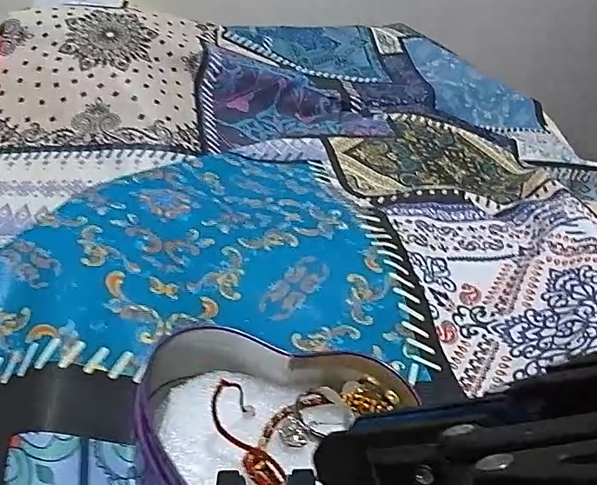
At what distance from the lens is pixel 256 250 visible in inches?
11.09

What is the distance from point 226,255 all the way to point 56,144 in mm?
294

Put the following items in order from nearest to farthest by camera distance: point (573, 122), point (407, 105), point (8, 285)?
1. point (8, 285)
2. point (407, 105)
3. point (573, 122)

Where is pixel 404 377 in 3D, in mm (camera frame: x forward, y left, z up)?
(237, -49, -61)

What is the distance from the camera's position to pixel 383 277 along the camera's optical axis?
28.1cm

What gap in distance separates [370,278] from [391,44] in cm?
65.9

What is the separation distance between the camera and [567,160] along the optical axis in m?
0.639

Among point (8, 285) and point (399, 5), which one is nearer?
point (8, 285)

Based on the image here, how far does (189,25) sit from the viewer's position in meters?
0.620

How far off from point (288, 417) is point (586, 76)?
2135 mm

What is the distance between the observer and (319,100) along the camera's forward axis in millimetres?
669

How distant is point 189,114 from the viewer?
21.20 inches

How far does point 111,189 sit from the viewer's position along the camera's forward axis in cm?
29.4

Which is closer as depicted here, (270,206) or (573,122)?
(270,206)

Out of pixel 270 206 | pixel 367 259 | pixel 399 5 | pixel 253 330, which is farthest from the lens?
pixel 399 5

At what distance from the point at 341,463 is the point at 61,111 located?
0.467 m

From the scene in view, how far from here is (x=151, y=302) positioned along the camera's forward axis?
22.8 centimetres

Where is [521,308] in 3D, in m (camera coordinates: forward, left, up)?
(0.279, -0.125, -0.032)

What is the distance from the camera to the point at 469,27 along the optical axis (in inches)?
62.84

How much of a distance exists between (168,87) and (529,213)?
14.67 inches

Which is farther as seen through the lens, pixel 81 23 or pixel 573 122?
pixel 573 122

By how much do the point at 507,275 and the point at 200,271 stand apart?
0.603 feet

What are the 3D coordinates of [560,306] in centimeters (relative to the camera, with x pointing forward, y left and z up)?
(26.6, -14.4, -2.9)
